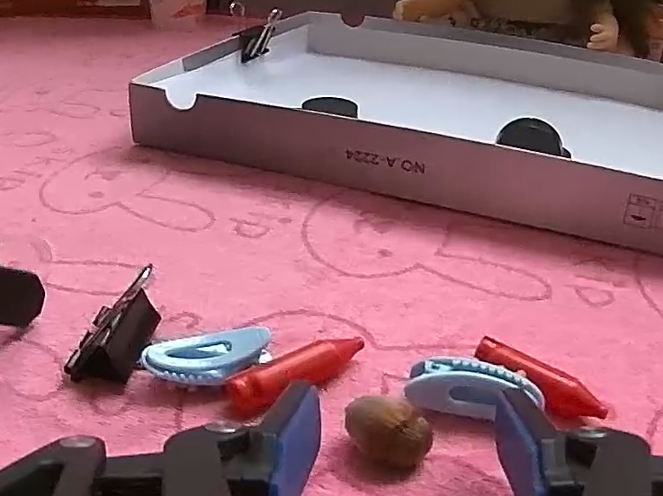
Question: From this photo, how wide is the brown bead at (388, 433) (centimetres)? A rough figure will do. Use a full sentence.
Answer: The real width of the brown bead at (388, 433) is roughly 2 cm.

